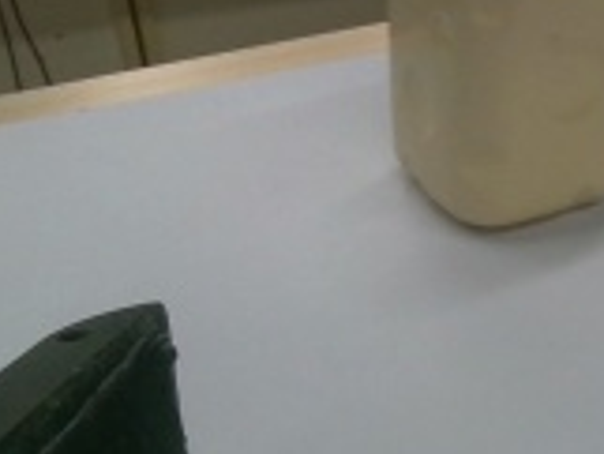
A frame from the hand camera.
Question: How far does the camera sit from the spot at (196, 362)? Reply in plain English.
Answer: I'd estimate 26.9 centimeters.

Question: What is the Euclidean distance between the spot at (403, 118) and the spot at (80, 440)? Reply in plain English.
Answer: Looks like 27.1 centimeters.

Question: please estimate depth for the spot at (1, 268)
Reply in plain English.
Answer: 32.6 centimeters.

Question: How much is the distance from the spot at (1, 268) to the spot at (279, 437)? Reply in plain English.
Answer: 14.2 centimeters or so.

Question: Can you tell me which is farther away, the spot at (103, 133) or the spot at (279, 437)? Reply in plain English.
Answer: The farther one is the spot at (103, 133).

